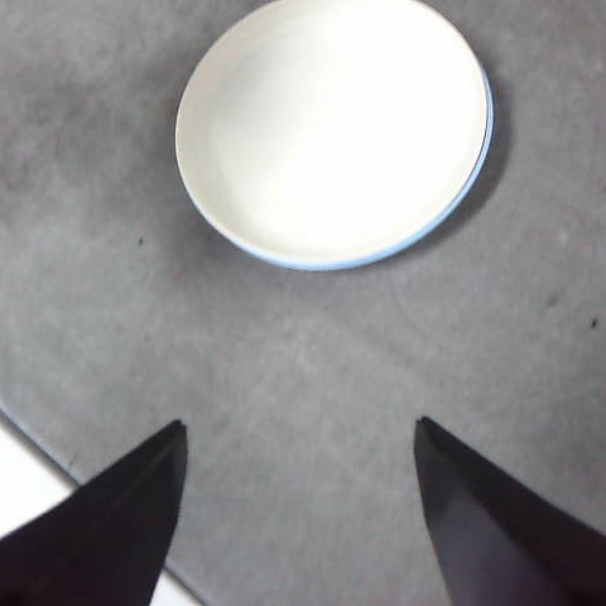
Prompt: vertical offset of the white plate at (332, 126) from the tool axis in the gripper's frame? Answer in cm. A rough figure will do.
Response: Go 4 centimeters up.

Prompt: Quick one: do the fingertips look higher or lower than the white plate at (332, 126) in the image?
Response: The fingertips are lower in the image.

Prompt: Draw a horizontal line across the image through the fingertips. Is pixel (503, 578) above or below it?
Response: In the image, pixel (503, 578) is below the fingertips.

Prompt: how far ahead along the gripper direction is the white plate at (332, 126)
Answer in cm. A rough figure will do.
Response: 31 centimeters.

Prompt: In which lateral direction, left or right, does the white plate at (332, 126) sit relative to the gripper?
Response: It's right for the white plate at (332, 126).

